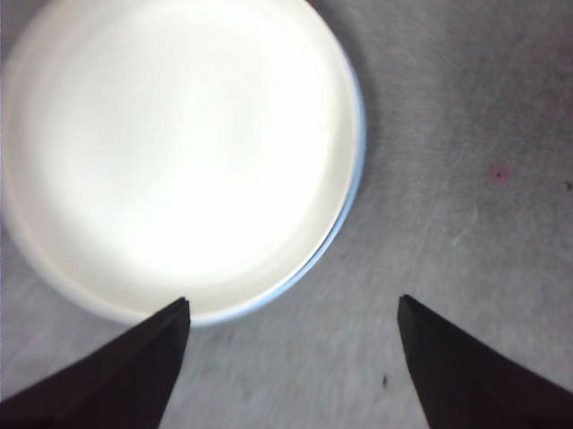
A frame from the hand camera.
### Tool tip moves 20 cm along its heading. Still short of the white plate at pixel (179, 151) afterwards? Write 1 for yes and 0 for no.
0

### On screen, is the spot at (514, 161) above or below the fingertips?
above

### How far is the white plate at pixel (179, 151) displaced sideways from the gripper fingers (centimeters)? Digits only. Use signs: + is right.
-7.2

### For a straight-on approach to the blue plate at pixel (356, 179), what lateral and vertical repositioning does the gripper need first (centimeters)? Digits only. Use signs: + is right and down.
[+3.4, -0.9]

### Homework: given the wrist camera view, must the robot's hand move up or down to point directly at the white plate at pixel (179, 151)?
up

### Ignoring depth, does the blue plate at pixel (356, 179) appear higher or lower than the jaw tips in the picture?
higher

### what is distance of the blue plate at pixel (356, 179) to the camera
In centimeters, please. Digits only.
22.2

